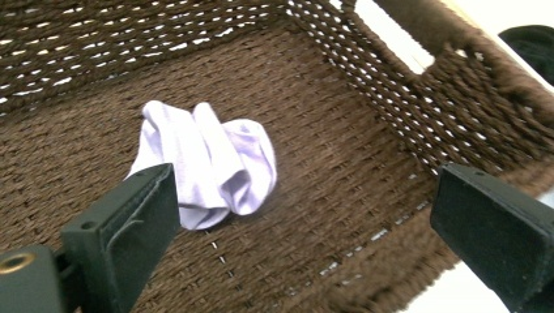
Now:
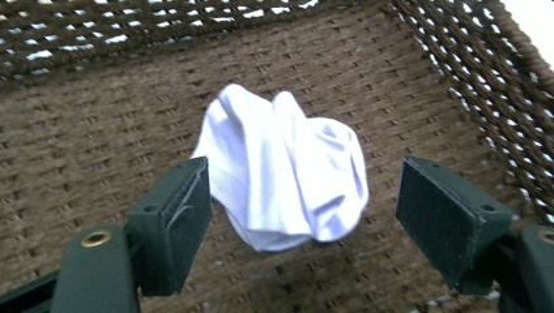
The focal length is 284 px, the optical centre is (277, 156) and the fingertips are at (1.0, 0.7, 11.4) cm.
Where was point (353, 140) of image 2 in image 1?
[261, 132]
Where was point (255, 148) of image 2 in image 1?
[169, 145]
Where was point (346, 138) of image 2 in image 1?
[257, 132]
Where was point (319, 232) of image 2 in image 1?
[238, 207]
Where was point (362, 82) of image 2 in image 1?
[274, 88]
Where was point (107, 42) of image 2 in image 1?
[55, 84]
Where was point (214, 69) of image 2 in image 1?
[149, 94]
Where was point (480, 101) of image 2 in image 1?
[367, 88]
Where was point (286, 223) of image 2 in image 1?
[205, 200]
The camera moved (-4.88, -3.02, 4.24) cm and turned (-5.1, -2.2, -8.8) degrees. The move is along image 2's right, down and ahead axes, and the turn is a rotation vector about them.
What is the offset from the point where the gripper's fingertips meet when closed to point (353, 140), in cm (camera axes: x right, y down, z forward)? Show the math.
Same point in image 1: (261, 132)
Lens distortion: small
Without the rotation = (261, 132) rotated by (5.1, 2.2, 8.8) degrees = (278, 105)
Disparity in x = 278 − 353 = -75 px
Pixels from centre = 278 − 277 = 1 px
Depth = (focal length × move right − pixels from centre × move ahead) ÷ disparity = (284 × (-4.88) − 1 × 4.24) ÷ (-75) = (-1385.92 − 4.24) ÷ (-75) = -1390.16 ÷ (-75) = 18.5 cm
Right of the camera = (x − centre x) × depth ÷ focal length = (353 − 277) × 18.5 ÷ 284 = 5.0 cm
Down from the camera = (y − centre y) × depth ÷ focal length = (140 − 156) × 18.5 ÷ 284 = -1.0 cm
Offset = (right, down, depth) − fingertips = (5.0, -1.0, 18.5) − (1.0, 0.7, 11.4) = (4.0, -1.7, 7.1) cm
Would the fingertips close on that exact spot? no
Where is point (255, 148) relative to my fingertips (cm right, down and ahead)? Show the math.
Same point in image 1: (169, 145)
Lens distortion: small
Without the rotation = (169, 145) rotated by (5.1, 2.2, 8.8) degrees = (185, 104)
Disparity in x = 185 − 255 = -70 px
Pixels from centre = 185 − 277 = -92 px
Depth = (focal length × move right − pixels from centre × move ahead) ÷ disparity = (284 × (-4.88) − (-92) × 4.24) ÷ (-70) = (-1385.92 − (-390.08)) ÷ (-70) = -995.84 ÷ (-70) = 14.2 cm
Right of the camera = (x − centre x) × depth ÷ focal length = (255 − 277) × 14.2 ÷ 284 = -1.1 cm
Down from the camera = (y − centre y) × depth ÷ focal length = (148 − 156) × 14.2 ÷ 284 = -0.4 cm
Offset = (right, down, depth) − fingertips = (-1.1, -0.4, 14.2) − (1.0, 0.7, 11.4) = (-2.1, -1.1, 2.8) cm
Would the fingertips close on that exact spot? no
